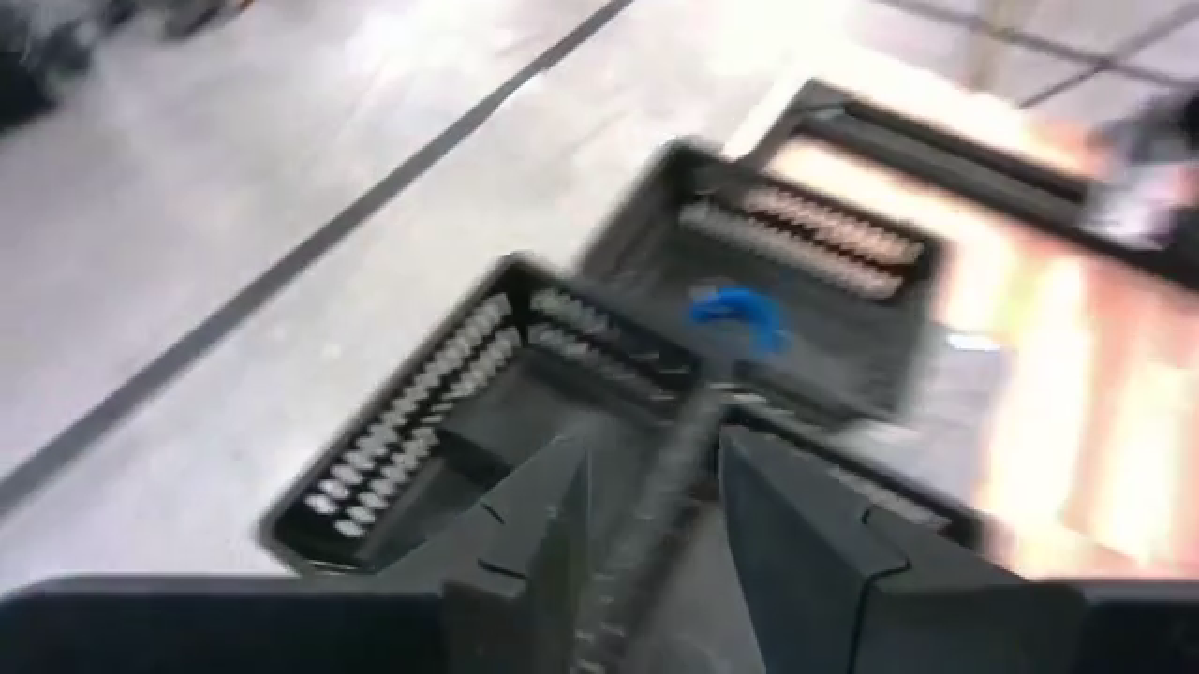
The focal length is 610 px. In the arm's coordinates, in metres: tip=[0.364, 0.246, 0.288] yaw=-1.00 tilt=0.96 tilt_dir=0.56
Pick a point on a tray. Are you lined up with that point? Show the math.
Tray: pixel (714, 227)
Going straight down, the gripper lands at: (622, 667)
Offset right in the image ≈ 0.056 m
Offset up in the image ≈ 0.216 m
Image right, in the arm's axes = (cos(yaw), sin(yaw)) = (cos(-1.00), sin(-1.00)) = (0.540, -0.841)
Image up, in the arm's axes = (-sin(yaw), cos(yaw)) = (0.841, 0.540)
Move = offset right × image right + offset up × image up = 0.056 × (0.540, -0.841) + 0.216 × (0.841, 0.540) = (0.212, 0.070) m
Goal = tip + move = (0.364, 0.246) + (0.212, 0.070) = (0.576, 0.316) m
Length of the move = √(0.212² + 0.070²) = 0.223 m
Lined up (within 0.02 m)? 0.223 ≥ 0.02, so no
